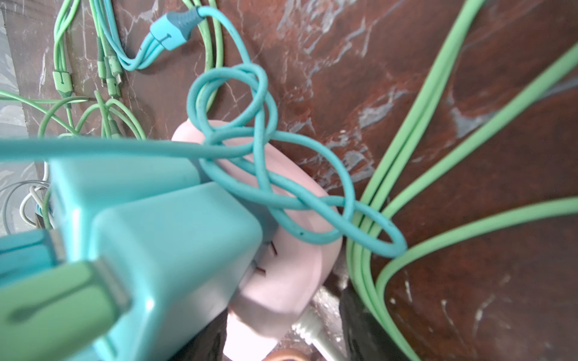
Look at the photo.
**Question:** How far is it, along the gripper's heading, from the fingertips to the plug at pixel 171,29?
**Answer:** I'd say 81 millimeters.

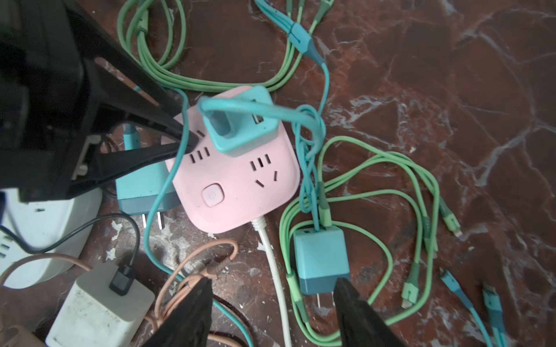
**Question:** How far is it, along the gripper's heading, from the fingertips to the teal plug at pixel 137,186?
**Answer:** I'd say 76 millimeters.

